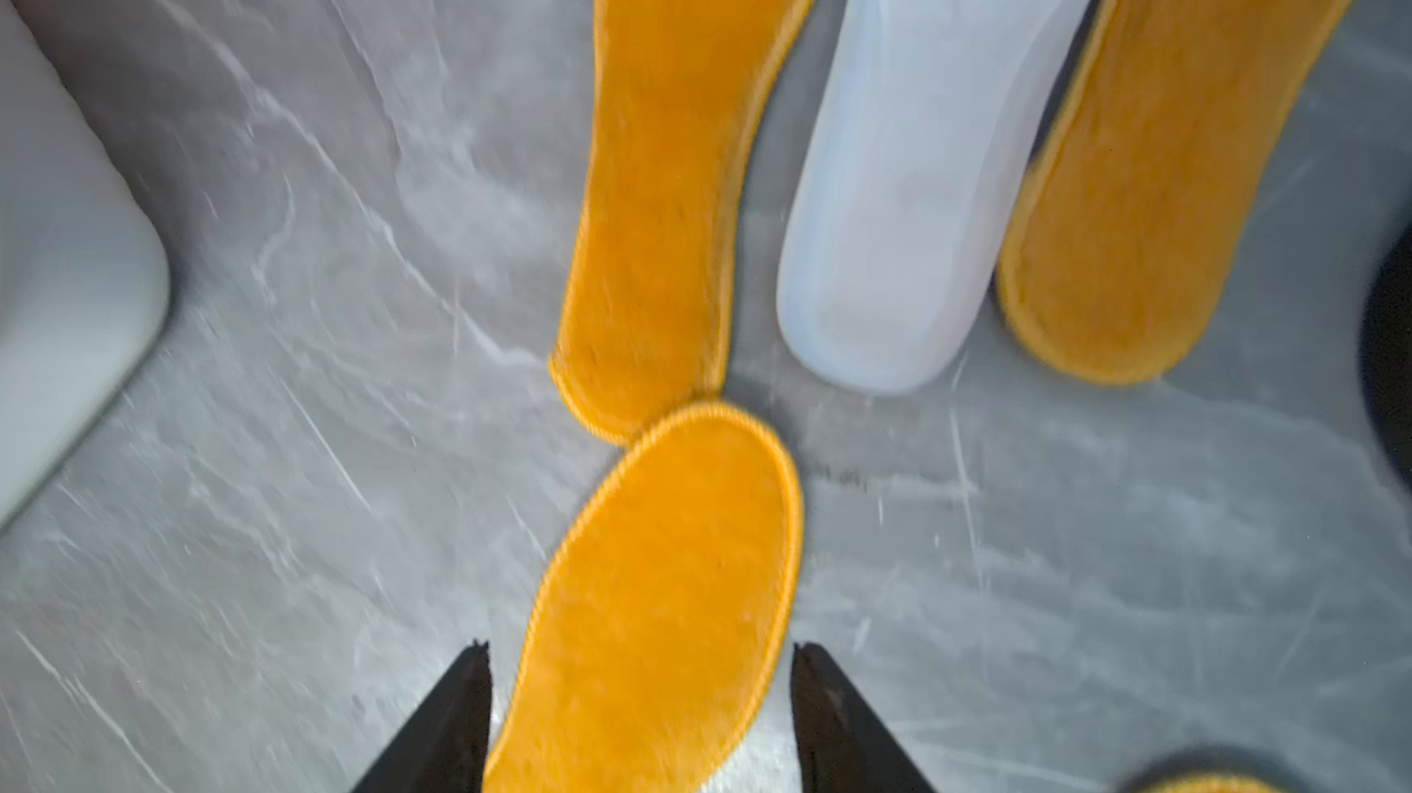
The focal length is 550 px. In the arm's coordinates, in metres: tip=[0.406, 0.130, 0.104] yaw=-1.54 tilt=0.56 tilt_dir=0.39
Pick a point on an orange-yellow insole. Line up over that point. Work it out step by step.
Orange-yellow insole: at (666, 596)
Going straight down, the gripper lands at: (701, 544)
Offset right in the image ≈ -0.013 m
Offset up in the image ≈ -0.017 m
Image right, in the arm's axes = (cos(yaw), sin(yaw)) = (cos(-1.54), sin(-1.54)) = (0.031, -1.000)
Image up, in the arm's axes = (-sin(yaw), cos(yaw)) = (1.000, 0.031)
Move = offset right · image right + offset up · image up = -0.013 · (0.031, -1.000) + (-0.017) · (1.000, 0.031) = (-0.017, 0.012) m
Goal = tip + move = (0.406, 0.130) + (-0.017, 0.012) = (0.389, 0.142) m
Distance to move = √((-0.017)² + 0.012²) = 0.021 m
Lined up before the move (within 0.02 m)? 0.021 ≥ 0.02, so no
